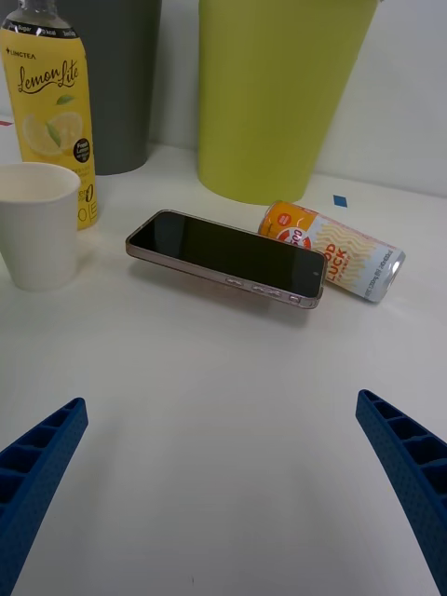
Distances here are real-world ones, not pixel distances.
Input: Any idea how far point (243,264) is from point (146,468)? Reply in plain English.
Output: Between point (243,264) and point (146,468), the distance is 166 millimetres.
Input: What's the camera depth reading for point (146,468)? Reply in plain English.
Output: The scene depth at point (146,468) is 197 millimetres.
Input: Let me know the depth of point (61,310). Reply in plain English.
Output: The photo places point (61,310) at a depth of 280 millimetres.
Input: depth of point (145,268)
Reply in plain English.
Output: From where the picture was taken, point (145,268) is about 337 millimetres away.
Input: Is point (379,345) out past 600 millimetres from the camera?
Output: No
